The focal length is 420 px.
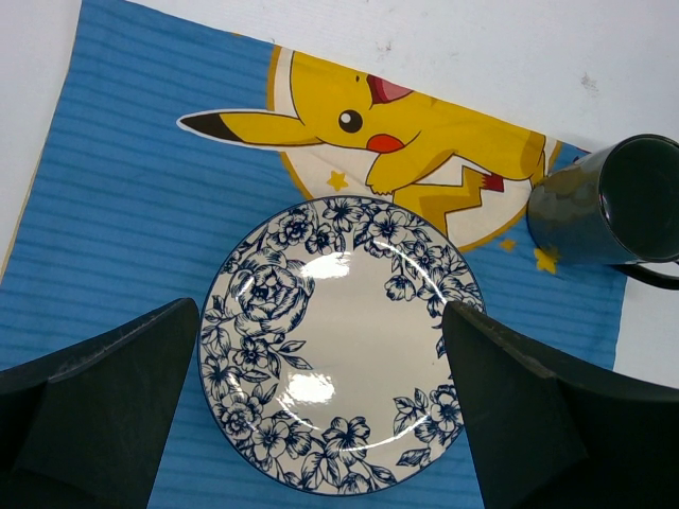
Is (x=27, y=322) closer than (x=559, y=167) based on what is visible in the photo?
Yes

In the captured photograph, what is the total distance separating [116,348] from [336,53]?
1.009 ft

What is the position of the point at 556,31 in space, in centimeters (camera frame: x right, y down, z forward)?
(20.2, -21.0, 37.4)

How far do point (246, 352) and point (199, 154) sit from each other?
0.492ft

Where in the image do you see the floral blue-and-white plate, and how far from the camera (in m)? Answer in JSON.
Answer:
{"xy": [340, 349], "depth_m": 0.312}

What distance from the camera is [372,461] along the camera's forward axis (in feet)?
1.001

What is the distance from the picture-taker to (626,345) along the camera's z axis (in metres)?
0.364

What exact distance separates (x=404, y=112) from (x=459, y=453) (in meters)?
0.276

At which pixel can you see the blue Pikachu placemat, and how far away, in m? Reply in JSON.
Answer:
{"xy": [106, 213], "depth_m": 0.291}

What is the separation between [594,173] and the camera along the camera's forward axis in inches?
10.99

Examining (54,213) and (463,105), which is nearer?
(54,213)

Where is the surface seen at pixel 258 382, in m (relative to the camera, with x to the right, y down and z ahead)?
(-0.055, 0.088, 0.299)

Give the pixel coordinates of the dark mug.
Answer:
(610,200)

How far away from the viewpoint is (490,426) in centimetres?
10.5

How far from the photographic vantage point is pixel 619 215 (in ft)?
1.122

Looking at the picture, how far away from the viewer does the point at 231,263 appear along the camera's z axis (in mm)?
288

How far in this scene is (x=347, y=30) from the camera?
0.337 metres

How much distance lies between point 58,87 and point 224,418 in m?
0.263

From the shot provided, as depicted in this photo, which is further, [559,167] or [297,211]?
[559,167]

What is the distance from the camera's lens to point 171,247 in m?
0.299
